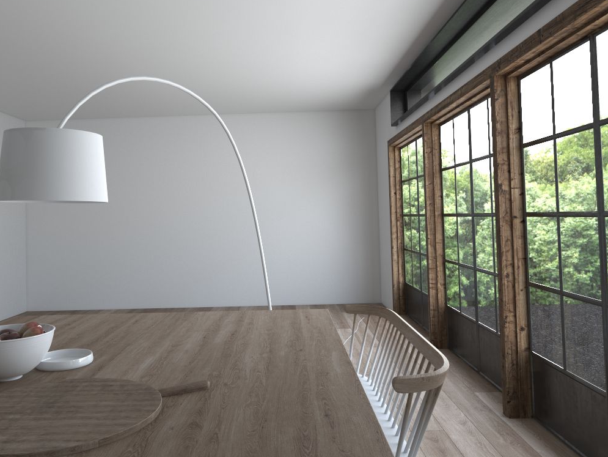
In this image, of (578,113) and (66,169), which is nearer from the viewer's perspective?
(66,169)

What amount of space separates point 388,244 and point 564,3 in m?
4.91

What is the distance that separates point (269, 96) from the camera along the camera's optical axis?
22.4 feet

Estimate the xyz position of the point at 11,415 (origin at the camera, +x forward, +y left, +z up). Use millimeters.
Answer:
(1496, 816, -522)

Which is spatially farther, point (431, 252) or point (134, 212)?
point (134, 212)

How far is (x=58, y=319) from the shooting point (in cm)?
304

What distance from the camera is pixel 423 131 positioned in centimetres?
531

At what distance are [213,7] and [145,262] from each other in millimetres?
4899

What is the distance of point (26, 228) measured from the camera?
7.84 meters

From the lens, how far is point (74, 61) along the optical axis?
4976 mm

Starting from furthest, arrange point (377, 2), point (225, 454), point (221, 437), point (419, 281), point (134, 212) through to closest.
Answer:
1. point (134, 212)
2. point (419, 281)
3. point (377, 2)
4. point (221, 437)
5. point (225, 454)

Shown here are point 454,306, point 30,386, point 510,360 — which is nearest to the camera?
point 30,386

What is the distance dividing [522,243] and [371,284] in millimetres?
4584

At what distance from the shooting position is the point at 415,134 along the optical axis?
19.5 feet

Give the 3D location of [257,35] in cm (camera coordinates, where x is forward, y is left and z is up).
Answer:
(450, 40, 164)

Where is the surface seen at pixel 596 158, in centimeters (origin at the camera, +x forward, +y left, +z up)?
(269, -141, 34)

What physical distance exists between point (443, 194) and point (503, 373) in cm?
205

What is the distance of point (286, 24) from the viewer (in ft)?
14.0

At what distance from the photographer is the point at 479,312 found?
14.5ft

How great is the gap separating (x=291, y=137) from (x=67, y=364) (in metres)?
6.27

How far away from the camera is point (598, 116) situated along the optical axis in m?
2.65

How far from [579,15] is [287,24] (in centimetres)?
234

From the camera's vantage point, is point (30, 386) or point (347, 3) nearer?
point (30, 386)
